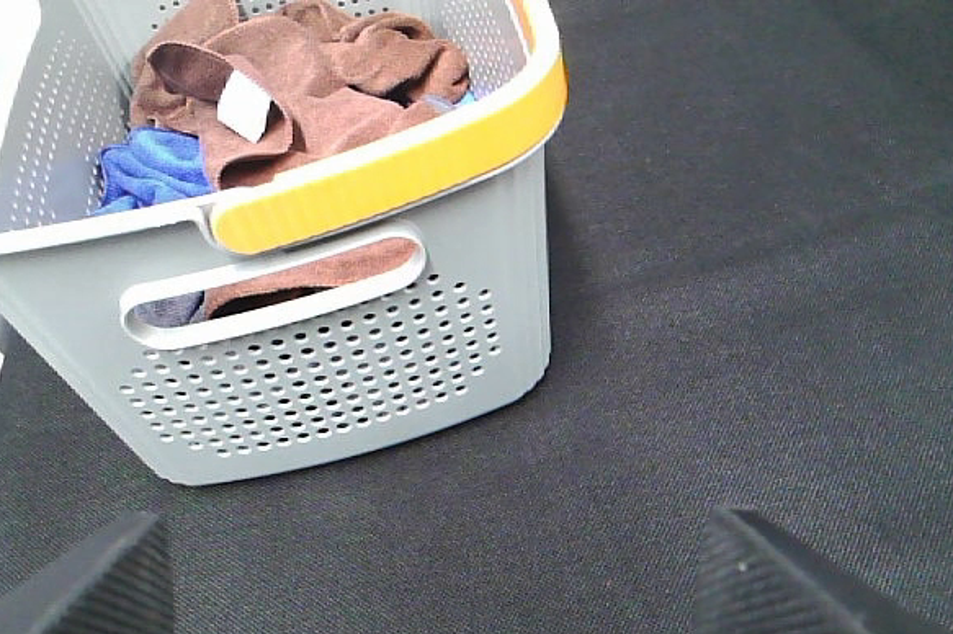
wrist-cam fingertip alignment to the blue cloth at [149, 164] (m; positive means left and down) = [0.16, -0.01]
the grey basket at [339, 376] forward offset from fingertips along the approach axis (m) = 0.25
forward gap from the fingertips along the approach axis to the blue cloth at [149, 164] (m) = 0.40
sideways move to the grey basket at [339, 376] (m; positive means left) = 0.04
